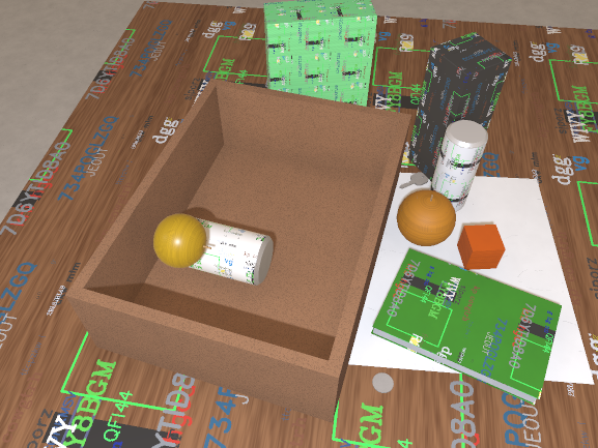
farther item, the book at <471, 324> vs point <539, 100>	point <539, 100>
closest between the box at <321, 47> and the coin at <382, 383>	the coin
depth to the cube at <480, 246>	711 mm
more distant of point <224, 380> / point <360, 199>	point <360, 199>
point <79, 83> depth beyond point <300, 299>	1553 mm
